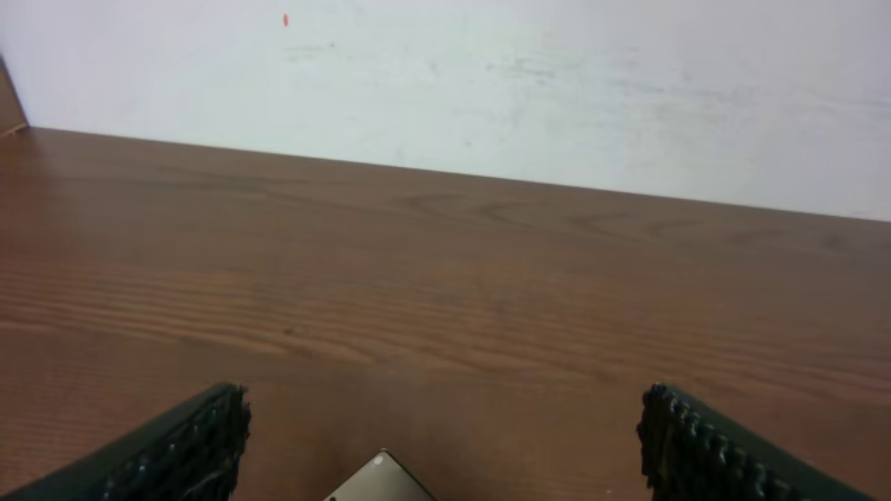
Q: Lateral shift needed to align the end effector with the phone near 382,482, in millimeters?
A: left 34 millimeters
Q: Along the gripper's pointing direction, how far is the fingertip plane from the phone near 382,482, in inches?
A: 3.5 inches
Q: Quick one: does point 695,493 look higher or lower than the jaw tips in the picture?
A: lower
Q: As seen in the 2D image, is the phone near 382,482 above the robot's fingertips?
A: no
